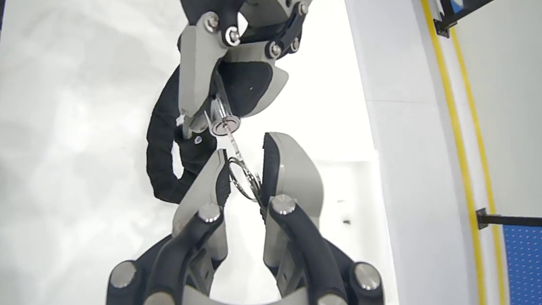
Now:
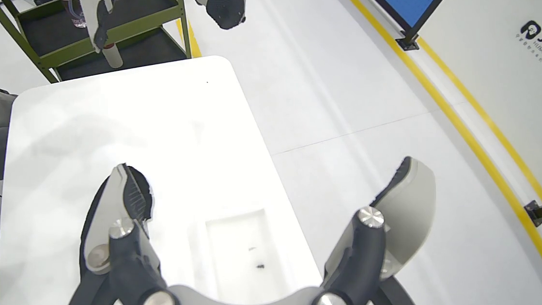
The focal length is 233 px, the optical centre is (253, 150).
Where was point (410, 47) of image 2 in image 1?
[443, 33]
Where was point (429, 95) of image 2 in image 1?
[442, 87]
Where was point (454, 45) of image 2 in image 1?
[481, 47]
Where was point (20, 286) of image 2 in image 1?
[28, 191]
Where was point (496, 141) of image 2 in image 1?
[476, 149]
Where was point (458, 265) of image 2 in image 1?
[415, 242]
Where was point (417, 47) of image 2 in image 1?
[448, 35]
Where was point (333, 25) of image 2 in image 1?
out of view
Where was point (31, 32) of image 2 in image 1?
out of view
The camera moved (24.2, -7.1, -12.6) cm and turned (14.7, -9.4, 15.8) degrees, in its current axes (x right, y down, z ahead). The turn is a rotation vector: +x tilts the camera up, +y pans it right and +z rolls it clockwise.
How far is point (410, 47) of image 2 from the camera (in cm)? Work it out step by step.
Same point in image 1: (443, 33)
Lens distortion: too large to triangulate
Depth by eye ≈ 184.8 cm
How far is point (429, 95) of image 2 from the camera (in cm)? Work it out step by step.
Same point in image 1: (442, 87)
Lens distortion: too large to triangulate
Depth by eye ≈ 166.7 cm
